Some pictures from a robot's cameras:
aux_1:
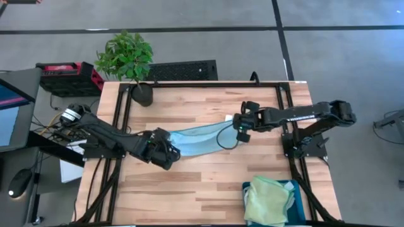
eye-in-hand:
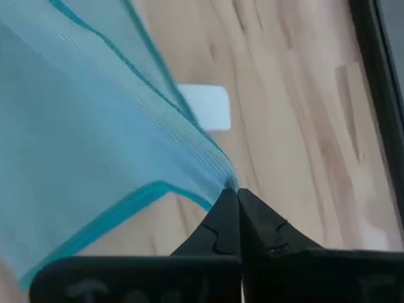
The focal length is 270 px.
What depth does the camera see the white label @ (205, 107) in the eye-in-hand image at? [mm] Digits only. 214
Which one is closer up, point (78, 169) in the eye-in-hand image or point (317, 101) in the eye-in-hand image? point (78, 169) in the eye-in-hand image
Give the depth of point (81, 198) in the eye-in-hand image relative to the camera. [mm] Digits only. 172
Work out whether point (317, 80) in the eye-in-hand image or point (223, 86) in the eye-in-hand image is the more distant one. point (317, 80) in the eye-in-hand image
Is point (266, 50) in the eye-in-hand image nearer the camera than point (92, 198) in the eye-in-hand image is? No.
